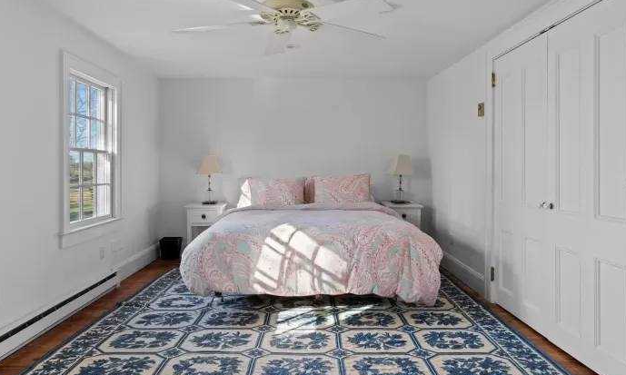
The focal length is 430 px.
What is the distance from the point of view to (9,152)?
263 cm

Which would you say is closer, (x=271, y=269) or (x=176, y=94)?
(x=271, y=269)

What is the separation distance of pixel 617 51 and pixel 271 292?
266 cm

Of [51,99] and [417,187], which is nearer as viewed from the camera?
[51,99]

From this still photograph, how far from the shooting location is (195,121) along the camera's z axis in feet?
18.2

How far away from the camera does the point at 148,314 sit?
3.34 m

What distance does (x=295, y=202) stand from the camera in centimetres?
492

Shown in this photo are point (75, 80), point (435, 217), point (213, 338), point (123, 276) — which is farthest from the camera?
point (435, 217)

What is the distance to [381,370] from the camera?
2377 millimetres

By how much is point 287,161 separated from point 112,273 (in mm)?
2434

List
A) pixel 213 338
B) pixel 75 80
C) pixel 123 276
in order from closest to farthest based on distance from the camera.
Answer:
1. pixel 213 338
2. pixel 75 80
3. pixel 123 276

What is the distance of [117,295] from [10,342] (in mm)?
1270

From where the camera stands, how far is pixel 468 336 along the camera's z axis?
2.86m

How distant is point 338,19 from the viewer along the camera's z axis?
2.99m

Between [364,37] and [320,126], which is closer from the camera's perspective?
[364,37]

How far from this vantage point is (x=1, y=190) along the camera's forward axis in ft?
8.40

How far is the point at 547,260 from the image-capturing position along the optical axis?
283 cm

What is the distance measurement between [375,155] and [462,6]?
272 centimetres

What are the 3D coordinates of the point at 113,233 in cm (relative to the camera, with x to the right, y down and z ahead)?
(-191, 44, 413)

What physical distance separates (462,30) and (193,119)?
3442 millimetres

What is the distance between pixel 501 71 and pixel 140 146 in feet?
12.4

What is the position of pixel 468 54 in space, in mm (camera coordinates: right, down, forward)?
(1526, -1312, 4219)

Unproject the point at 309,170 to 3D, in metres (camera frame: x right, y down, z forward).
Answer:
(-0.05, -0.22, 5.54)
